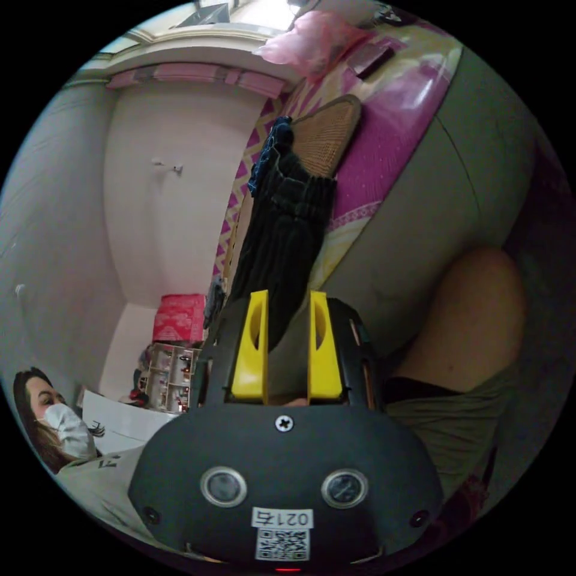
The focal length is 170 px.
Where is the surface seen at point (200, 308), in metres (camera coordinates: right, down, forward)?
(-1.742, 0.309, 3.080)

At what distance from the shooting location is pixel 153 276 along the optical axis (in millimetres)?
2580

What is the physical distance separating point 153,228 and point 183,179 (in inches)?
35.43

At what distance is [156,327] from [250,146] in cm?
328.9

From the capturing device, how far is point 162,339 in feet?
8.381

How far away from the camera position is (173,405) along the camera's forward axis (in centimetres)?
223.0

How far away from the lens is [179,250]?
92.11 inches

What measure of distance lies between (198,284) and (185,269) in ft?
1.399

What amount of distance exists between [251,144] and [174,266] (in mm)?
2238

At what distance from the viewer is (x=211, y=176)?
1.637 m

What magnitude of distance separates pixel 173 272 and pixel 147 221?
1045 mm

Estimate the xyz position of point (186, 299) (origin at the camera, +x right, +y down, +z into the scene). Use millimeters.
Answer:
(-2050, 148, 3076)

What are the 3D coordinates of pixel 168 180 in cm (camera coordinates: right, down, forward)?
(-147.8, -136.4, 150.7)

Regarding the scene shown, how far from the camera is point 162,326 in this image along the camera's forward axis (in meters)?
2.660

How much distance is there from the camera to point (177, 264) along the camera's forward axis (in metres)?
2.534

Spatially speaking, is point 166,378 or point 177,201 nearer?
point 177,201

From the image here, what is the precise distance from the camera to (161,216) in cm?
183.2

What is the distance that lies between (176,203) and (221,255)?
108.0 centimetres

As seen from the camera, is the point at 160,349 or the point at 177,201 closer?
the point at 177,201

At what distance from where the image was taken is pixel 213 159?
148.5cm
